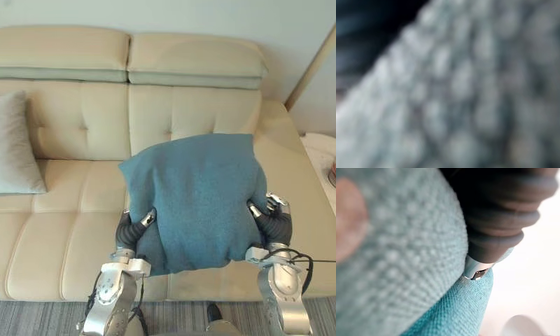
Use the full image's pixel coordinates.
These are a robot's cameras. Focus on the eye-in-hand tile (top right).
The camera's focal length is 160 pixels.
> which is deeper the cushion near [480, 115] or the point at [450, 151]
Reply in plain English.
Of the cushion near [480, 115] and the point at [450, 151], the camera is farther from the point at [450, 151].
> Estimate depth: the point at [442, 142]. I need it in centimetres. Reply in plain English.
From the viewpoint of this photo, the point at [442, 142] is 6.7 centimetres away.
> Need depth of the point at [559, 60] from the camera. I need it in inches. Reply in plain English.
The distance from the camera to the point at [559, 60] is 2.4 inches.
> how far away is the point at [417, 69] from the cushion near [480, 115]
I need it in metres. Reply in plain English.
From the cushion near [480, 115] to the point at [417, 69] it is 0.028 metres.
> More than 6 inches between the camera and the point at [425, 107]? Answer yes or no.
No.
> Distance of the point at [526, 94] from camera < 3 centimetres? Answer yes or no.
No.
